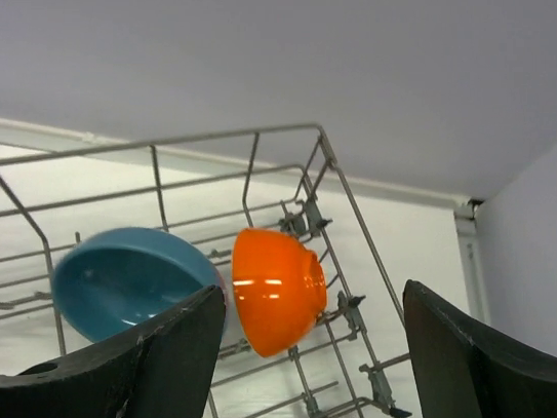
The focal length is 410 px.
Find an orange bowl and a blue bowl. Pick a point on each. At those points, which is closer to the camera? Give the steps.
Orange bowl: at (277, 287), depth ≈ 32.7 cm
Blue bowl: at (121, 282), depth ≈ 29.2 cm
Compare the depths: 29.2 < 32.7
Closer to the camera: blue bowl
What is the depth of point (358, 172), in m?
0.560
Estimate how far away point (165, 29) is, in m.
0.372
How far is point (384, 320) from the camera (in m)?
0.490
